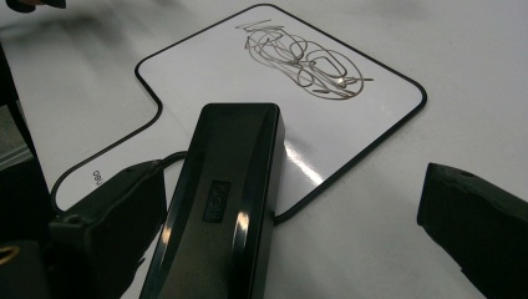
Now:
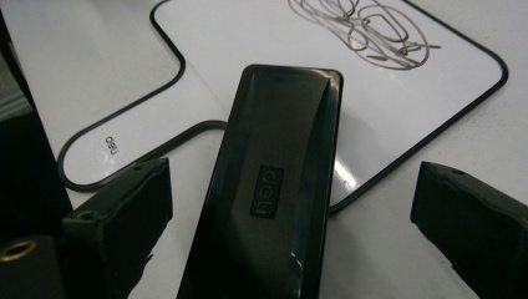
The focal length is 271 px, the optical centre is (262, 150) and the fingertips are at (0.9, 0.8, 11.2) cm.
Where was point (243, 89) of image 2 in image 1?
[201, 123]
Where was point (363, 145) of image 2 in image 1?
[307, 162]
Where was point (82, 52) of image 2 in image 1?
[77, 103]
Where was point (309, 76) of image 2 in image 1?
[252, 109]
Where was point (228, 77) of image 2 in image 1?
[195, 116]
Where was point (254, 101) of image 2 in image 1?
[209, 132]
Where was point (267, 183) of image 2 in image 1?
[217, 194]
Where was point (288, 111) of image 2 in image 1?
[235, 137]
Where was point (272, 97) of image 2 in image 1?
[223, 128]
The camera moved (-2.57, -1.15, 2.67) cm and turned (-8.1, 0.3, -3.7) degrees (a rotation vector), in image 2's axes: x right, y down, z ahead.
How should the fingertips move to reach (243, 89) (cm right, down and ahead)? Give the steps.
Same point in image 1: (201, 123)
Lens distortion: small
Corrected for the turn = (201, 123) rotated by (8.1, -0.3, 3.7) degrees = (201, 79)
Shift in x = 201 - 243 = -42 px
Pixels from centre = 201 - 262 = -61 px
Depth = (focal length · move right - pixels from centre · move ahead) / shift = (271 · (-2.57) - (-61) · 2.67) / (-42) = (-696.47 - (-162.87)) / (-42) = -533.6 / (-42) = 12.7 cm
Right of the camera = (x - centre x) · depth / focal length = (243 - 262) · 12.7 / 271 = -0.9 cm
Down from the camera = (y - centre y) · depth / focal length = (89 - 150) · 12.7 / 271 = -2.9 cm
Offset = (right, down, depth) - fingertips = (-0.9, -2.9, 12.7) - (0.9, 0.8, 11.2) = (-1.8, -3.7, 1.5) cm
Would closing now pinch that exact spot? no
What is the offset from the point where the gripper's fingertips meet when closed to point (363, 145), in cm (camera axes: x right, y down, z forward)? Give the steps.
Same point in image 1: (307, 162)
Lens distortion: small
Corrected for the turn = (307, 162) rotated by (8.1, -0.3, 3.7) degrees = (306, 126)
Shift in x = 306 - 363 = -57 px
Pixels from centre = 306 - 262 = 44 px
Depth = (focal length · move right - pixels from centre · move ahead) / shift = (271 · (-2.57) - 44 · 2.67) / (-57) = (-696.47 - 117.48) / (-57) = -813.95 / (-57) = 14.3 cm
Right of the camera = (x - centre x) · depth / focal length = (363 - 262) · 14.3 / 271 = 5.3 cm
Down from the camera = (y - centre y) · depth / focal length = (145 - 150) · 14.3 / 271 = -0.3 cm
Offset = (right, down, depth) - fingertips = (5.3, -0.3, 14.3) - (0.9, 0.8, 11.2) = (4.4, -1.1, 3.1) cm
Would closing now pinch that exact spot? no
